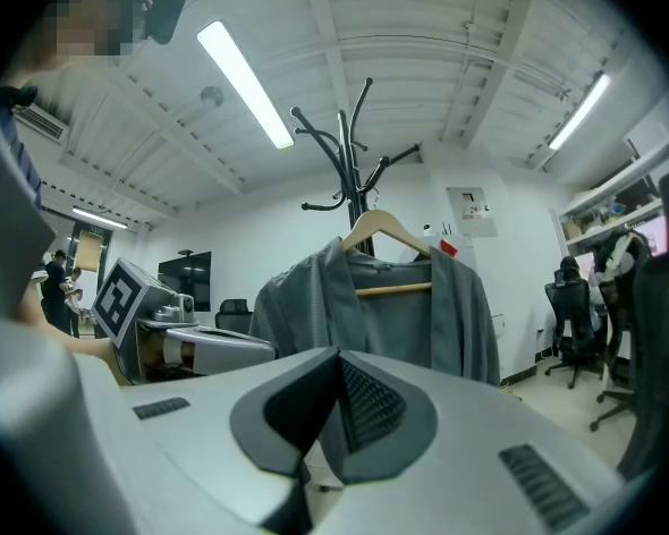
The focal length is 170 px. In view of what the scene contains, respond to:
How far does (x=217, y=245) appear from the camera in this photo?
225.5cm

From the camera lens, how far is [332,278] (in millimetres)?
267

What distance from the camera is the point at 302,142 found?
173.3cm

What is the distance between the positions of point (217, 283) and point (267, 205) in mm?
1290

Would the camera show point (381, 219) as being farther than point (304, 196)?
No

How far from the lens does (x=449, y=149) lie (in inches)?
62.94

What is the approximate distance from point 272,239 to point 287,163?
1057 millimetres

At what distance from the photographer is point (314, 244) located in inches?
75.61

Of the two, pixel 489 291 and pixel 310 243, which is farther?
pixel 310 243

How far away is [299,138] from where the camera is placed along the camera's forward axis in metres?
1.676

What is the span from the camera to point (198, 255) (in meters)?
1.887

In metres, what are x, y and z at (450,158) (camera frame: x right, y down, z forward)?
(1.365, -1.288, 1.579)

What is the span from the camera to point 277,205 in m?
2.147

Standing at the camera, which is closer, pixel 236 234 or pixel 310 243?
pixel 310 243

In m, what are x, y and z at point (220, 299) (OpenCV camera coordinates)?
(-1.534, 0.438, 2.052)

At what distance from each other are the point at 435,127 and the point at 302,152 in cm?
163.8

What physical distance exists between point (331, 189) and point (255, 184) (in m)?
1.249

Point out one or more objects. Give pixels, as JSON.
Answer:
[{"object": "garment", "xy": [390, 316]}]
